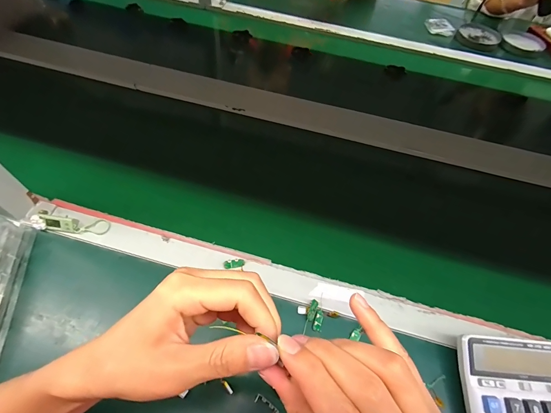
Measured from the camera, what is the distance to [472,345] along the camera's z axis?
1.139 feet

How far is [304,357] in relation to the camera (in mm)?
153

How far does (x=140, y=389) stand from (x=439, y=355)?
37.4 centimetres

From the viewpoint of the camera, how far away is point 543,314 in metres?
0.76

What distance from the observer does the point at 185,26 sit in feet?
2.56

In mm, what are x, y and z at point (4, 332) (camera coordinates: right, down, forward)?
(-326, 152, 351)

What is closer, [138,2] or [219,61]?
[138,2]

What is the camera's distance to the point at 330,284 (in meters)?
0.42

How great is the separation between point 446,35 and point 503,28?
37.6 cm

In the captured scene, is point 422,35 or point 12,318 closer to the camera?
point 12,318

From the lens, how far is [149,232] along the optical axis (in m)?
0.44

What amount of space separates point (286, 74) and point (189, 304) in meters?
1.05

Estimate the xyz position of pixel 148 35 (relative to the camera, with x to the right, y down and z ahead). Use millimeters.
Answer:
(-359, -485, 828)

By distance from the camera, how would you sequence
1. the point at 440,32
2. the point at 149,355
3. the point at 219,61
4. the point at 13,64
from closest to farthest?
the point at 149,355 < the point at 13,64 < the point at 440,32 < the point at 219,61

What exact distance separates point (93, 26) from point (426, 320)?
3.563 feet

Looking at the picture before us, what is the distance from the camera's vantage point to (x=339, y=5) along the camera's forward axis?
879 mm

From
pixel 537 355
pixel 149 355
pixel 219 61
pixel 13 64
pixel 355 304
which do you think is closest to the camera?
pixel 149 355

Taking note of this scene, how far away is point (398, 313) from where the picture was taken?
39.5 cm

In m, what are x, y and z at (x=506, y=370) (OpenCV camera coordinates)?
(0.267, 0.189, 0.336)

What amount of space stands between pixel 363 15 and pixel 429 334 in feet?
3.62

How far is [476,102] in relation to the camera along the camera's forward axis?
3.515ft

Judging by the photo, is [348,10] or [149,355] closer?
[149,355]

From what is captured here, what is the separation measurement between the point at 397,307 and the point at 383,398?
0.29m
